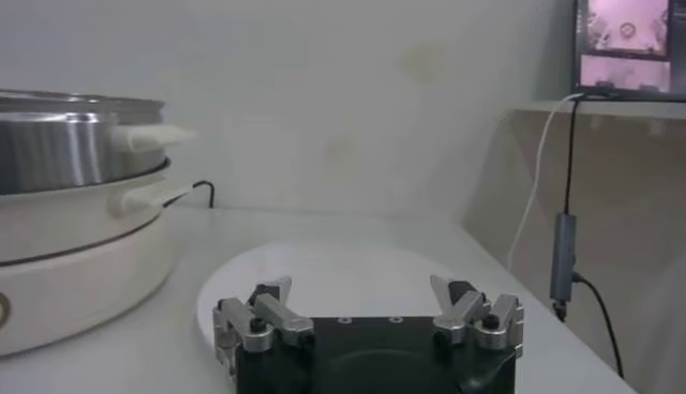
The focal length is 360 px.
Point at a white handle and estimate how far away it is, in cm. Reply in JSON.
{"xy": [134, 138], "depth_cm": 32.7}
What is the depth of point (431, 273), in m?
0.479
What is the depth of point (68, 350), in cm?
32.2
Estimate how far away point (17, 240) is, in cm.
28.6
